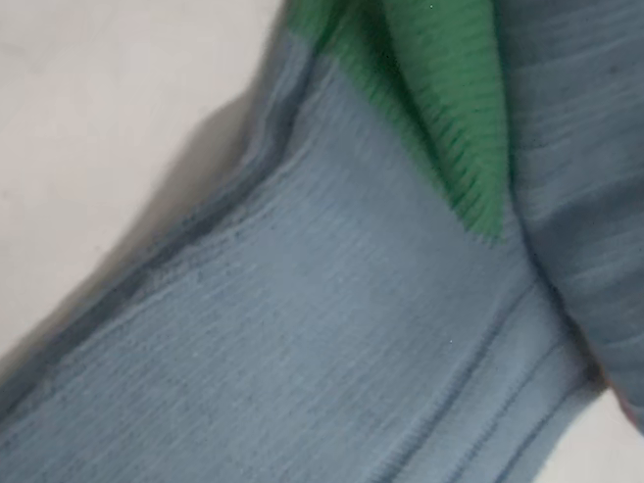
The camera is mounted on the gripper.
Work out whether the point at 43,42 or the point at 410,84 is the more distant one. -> the point at 410,84
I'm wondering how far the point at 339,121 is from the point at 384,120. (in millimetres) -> 9 millimetres
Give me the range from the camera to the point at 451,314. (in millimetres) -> 125 millimetres
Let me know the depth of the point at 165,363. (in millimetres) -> 91 millimetres
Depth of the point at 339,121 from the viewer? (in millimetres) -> 109 millimetres
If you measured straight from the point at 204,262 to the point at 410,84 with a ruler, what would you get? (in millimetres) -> 41 millimetres
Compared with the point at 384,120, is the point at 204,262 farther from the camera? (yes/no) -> no
